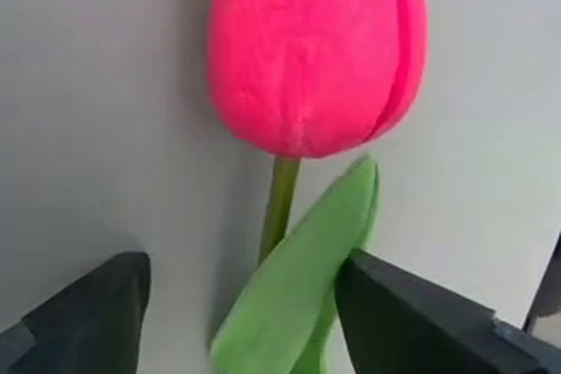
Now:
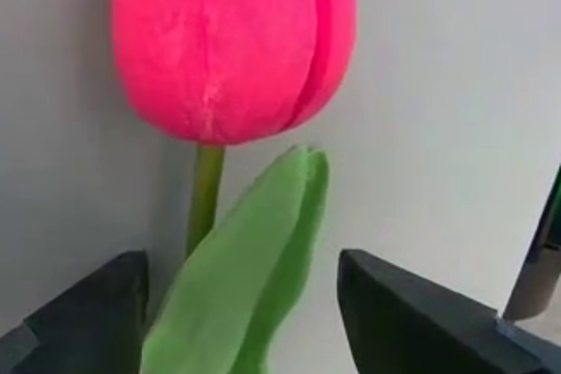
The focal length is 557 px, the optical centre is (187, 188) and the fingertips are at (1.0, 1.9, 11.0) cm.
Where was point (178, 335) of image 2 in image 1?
[249, 332]
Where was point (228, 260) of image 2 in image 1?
[299, 264]
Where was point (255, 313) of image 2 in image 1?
[320, 313]
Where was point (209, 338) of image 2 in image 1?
[277, 335]
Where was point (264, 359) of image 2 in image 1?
[322, 354]
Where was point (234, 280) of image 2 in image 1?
[307, 280]
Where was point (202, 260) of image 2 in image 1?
[275, 264]
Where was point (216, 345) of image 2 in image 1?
[284, 341]
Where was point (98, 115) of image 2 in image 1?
[187, 131]
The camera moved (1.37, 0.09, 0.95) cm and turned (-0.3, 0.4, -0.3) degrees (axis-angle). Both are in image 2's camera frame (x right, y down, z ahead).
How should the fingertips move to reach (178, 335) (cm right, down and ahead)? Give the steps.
Match in image 1: (249, 332)
Lens distortion: small
With the camera's turn undone = (249, 332) rotated by (0.3, -0.4, 0.3) degrees = (244, 329)
Shift in x = 244 - 178 = 66 px
Pixels from centre = 244 - 187 = 57 px
Depth = (focal length * move right - pixels from centre * move ahead) / shift = (557 * 1.37 - 57 * 0.95) / 66 = (763.09 - 54.15) / 66 = 708.94 / 66 = 10.7 cm
Right of the camera = (x - centre x) * depth / focal length = (178 - 187) * 10.7 / 557 = -0.2 cm
Down from the camera = (y - centre y) * depth / focal length = (335 - 188) * 10.7 / 557 = 2.8 cm
Offset = (right, down, depth) - fingertips = (-0.2, 2.8, 10.7) - (1.0, 1.9, 11.0) = (-1.2, 0.9, -0.3) cm
Between the fingers? yes
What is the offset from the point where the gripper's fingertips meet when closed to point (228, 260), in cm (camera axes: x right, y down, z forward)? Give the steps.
Match in image 1: (299, 264)
Lens distortion: small
With the camera's turn undone = (299, 264) rotated by (0.3, -0.4, 0.3) degrees = (294, 262)
Shift in x = 294 - 228 = 66 px
Pixels from centre = 294 - 187 = 107 px
Depth = (focal length * move right - pixels from centre * move ahead) / shift = (557 * 1.37 - 107 * 0.95) / 66 = (763.09 - 101.65) / 66 = 661.44 / 66 = 10.0 cm
Right of the camera = (x - centre x) * depth / focal length = (228 - 187) * 10.0 / 557 = 0.7 cm
Down from the camera = (y - centre y) * depth / focal length = (260 - 188) * 10.0 / 557 = 1.3 cm
Offset = (right, down, depth) - fingertips = (0.7, 1.3, 10.0) - (1.0, 1.9, 11.0) = (-0.3, -0.6, -1.0) cm
Between the fingers? yes
